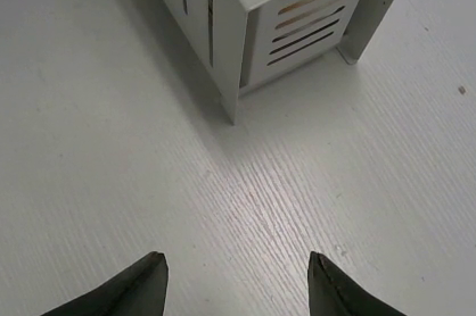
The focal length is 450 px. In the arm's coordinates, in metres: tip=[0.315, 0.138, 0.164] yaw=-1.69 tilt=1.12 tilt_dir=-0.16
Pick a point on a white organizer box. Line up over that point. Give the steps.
White organizer box: pixel (337, 6)
Spot straight below the gripper: (225, 290)
Error right in the image ≈ 0.059 m
Error up in the image ≈ 0.157 m
Image right, in the arm's axes = (cos(yaw), sin(yaw)) = (cos(-1.69), sin(-1.69)) = (-0.119, -0.993)
Image up, in the arm's axes = (-sin(yaw), cos(yaw)) = (0.993, -0.119)
Move = error right × image right + error up × image up = 0.059 × (-0.119, -0.993) + 0.157 × (0.993, -0.119) = (0.149, -0.077) m
New position = tip + move = (0.315, 0.138) + (0.149, -0.077) = (0.464, 0.061) m
Distance to move = √(0.149² + (-0.077)²) = 0.168 m
Lined up to begin with (within 0.02 m)? 0.168 ≥ 0.02, so no
